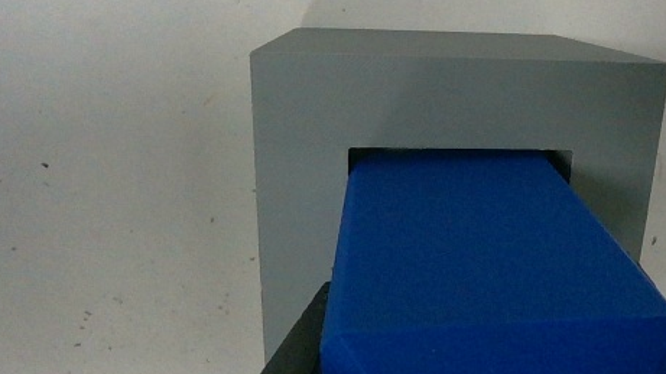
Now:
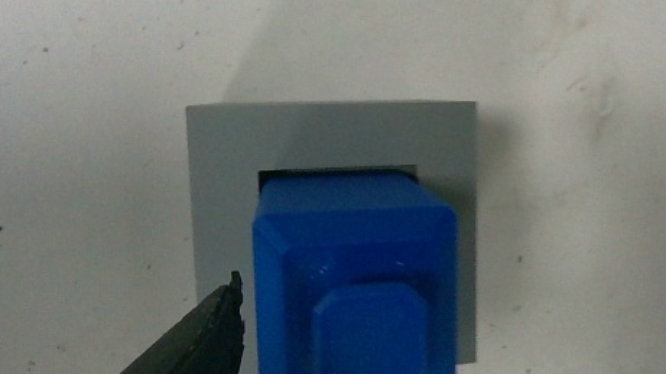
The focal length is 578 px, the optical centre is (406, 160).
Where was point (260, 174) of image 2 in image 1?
[350, 152]
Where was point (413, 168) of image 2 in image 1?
[567, 154]
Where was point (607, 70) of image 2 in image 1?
out of view
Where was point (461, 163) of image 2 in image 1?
[633, 151]
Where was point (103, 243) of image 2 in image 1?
[159, 190]
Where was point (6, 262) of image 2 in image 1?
[54, 203]
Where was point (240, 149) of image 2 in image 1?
[324, 116]
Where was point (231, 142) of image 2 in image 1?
[312, 105]
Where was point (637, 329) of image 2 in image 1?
out of view
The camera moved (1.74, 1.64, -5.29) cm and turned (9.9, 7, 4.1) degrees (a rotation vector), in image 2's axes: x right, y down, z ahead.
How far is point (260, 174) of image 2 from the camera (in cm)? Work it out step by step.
Same point in image 1: (350, 152)
Lens distortion: small
Corrected for the turn = (350, 152) rotated by (-9.9, -7, -4.1) degrees = (279, 260)
Disparity in y = 260 - 174 = 86 px
Pixels from centre = 260 - 160 = 100 px
Depth = (focal length * move down - pixels from centre * move ahead) / disparity = (578 * 1.64 - 100 * (-5.29)) / 86 = (947.92 - (-529)) / 86 = 1476.92 / 86 = 17.2 cm
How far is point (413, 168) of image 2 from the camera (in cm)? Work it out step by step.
Same point in image 1: (567, 154)
Lens distortion: small
Corrected for the turn = (567, 154) rotated by (-9.9, -7, -4.1) degrees = (497, 245)
Disparity in x = 497 - 413 = 84 px
Pixels from centre = 497 - 406 = 91 px
Depth = (focal length * move right - pixels from centre * move ahead) / disparity = (578 * 1.74 - 91 * (-5.29)) / 84 = (1005.72 - (-481.39)) / 84 = 1487.11 / 84 = 17.7 cm
